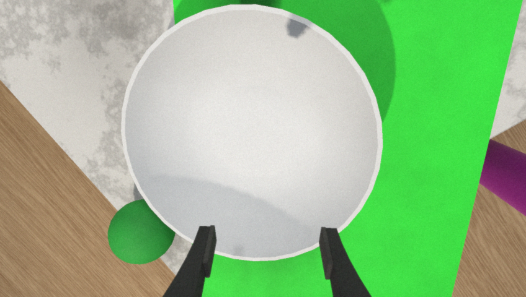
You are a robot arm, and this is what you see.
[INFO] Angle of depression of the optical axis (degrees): 71
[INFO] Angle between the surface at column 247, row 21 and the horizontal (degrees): 60
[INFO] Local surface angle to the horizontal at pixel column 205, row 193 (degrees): 43
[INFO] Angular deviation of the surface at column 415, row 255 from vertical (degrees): 90
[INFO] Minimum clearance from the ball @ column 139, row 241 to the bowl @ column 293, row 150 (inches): 0.8
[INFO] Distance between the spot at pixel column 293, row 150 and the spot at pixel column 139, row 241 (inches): 5.8
